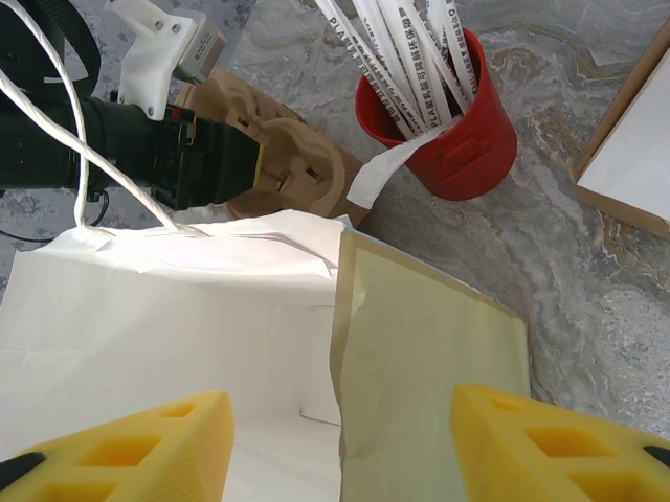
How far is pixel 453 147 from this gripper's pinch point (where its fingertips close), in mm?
223

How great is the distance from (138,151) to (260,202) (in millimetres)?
132

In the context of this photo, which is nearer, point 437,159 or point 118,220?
point 437,159

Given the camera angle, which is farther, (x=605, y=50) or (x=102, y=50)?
(x=102, y=50)

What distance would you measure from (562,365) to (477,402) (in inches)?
10.35

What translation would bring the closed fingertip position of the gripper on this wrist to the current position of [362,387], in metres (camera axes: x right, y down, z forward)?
(0.006, 0.000, 0.012)

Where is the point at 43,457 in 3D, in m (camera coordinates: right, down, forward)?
(-0.046, 0.033, 0.064)

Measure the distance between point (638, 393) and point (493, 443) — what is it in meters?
0.272

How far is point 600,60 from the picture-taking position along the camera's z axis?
0.329 meters

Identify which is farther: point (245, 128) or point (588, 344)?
point (245, 128)

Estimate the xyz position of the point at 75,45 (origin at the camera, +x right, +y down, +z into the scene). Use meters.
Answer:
(-0.143, -0.113, 0.222)

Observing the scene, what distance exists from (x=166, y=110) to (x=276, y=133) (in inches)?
4.25

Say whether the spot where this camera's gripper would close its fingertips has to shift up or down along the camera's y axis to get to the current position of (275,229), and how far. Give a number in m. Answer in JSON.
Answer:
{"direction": "up", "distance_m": 0.042}

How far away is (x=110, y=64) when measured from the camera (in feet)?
1.850

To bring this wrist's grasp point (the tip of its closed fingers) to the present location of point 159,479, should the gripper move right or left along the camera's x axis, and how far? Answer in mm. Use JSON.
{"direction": "left", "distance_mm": 27}

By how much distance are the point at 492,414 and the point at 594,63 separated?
36.5 cm

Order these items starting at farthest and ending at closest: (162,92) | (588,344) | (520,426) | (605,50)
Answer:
(605,50) > (588,344) > (162,92) > (520,426)

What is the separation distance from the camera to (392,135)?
329 millimetres

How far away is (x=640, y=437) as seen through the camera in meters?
0.065

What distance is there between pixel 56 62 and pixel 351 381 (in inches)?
8.75

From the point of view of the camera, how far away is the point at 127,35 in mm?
568

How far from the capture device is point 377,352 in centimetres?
11.2

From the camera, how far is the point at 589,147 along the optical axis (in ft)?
0.876

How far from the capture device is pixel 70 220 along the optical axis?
59.4cm

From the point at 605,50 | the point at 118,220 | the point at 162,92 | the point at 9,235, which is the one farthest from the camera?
the point at 118,220

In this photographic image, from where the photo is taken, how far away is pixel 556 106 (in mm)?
340

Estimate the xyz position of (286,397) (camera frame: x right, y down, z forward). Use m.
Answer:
(-0.045, 0.133, 0.369)
